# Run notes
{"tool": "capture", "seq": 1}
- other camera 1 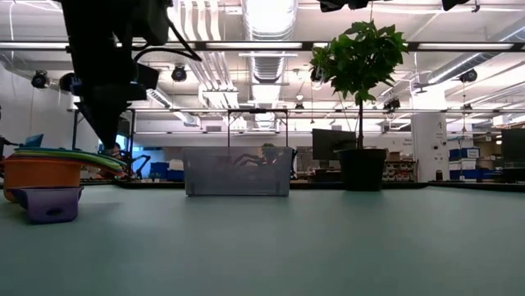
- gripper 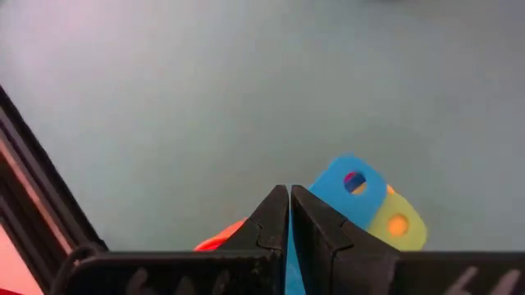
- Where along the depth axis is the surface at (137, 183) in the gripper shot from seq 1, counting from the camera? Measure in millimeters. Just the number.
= 222
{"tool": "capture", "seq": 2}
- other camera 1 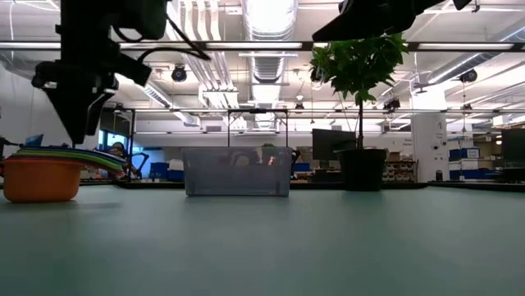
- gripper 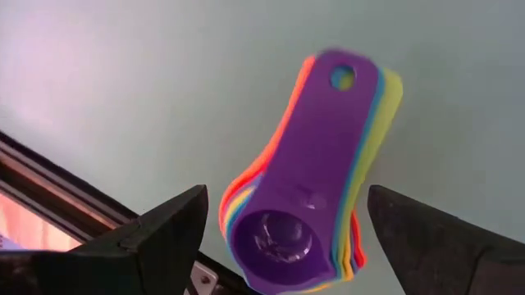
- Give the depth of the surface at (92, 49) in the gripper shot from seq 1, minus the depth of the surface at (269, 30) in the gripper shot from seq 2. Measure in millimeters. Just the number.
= 48
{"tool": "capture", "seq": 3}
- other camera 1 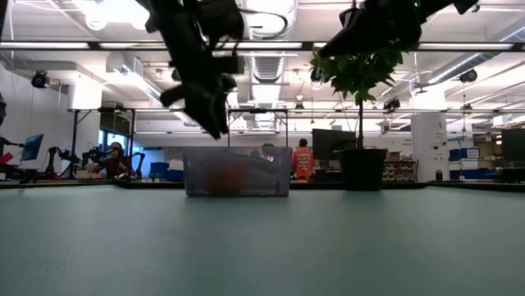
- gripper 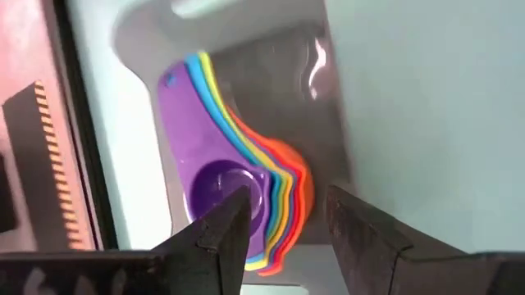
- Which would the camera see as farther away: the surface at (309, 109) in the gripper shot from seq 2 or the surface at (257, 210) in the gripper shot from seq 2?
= surface at (257, 210) in the gripper shot from seq 2
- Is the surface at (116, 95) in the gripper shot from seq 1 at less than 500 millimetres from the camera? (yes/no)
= yes
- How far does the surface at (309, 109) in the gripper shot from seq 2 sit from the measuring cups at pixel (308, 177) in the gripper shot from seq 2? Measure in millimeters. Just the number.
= 33
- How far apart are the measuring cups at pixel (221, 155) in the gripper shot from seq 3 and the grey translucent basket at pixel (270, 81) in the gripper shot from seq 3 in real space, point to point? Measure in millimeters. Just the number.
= 93
